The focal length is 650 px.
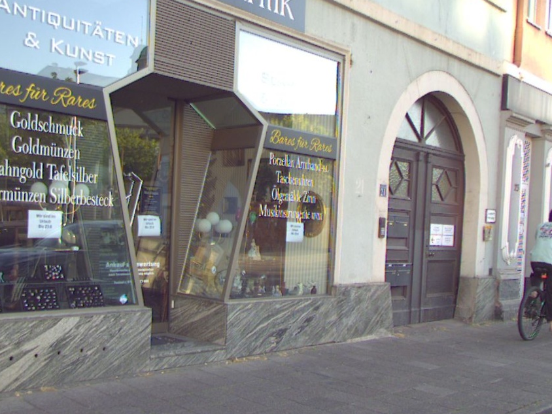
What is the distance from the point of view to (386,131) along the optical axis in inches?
338

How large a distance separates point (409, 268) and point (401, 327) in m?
0.84

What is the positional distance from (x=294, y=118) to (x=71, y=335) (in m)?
4.31

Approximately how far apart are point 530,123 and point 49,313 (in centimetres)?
955

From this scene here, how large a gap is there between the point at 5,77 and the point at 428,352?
5.29 metres

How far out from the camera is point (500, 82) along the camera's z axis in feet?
35.9

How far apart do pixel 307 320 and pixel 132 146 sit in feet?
19.5

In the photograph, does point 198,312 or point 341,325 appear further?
point 341,325

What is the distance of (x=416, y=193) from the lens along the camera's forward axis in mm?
9680

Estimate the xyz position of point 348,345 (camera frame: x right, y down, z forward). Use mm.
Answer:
(795, 1511, 7455)

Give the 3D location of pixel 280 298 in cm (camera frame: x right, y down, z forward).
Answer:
(3, 94, 692)

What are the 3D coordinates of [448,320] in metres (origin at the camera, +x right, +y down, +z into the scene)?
(2.50, 1.63, 9.97)

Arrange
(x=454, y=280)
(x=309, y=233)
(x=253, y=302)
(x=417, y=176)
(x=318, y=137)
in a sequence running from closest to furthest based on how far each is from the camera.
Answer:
(x=253, y=302)
(x=318, y=137)
(x=309, y=233)
(x=417, y=176)
(x=454, y=280)

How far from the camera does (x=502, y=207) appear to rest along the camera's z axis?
36.3 feet

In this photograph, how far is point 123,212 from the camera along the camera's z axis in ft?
21.7

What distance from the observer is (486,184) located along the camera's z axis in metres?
10.8

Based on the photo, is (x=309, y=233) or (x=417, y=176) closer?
(x=309, y=233)

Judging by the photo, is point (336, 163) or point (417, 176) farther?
point (417, 176)

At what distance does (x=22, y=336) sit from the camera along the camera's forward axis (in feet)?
15.3

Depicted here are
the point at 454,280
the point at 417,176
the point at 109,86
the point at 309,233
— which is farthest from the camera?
the point at 454,280

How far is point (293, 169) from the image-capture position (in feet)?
27.1

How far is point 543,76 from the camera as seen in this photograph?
40.0ft

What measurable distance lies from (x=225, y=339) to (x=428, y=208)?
4588 mm
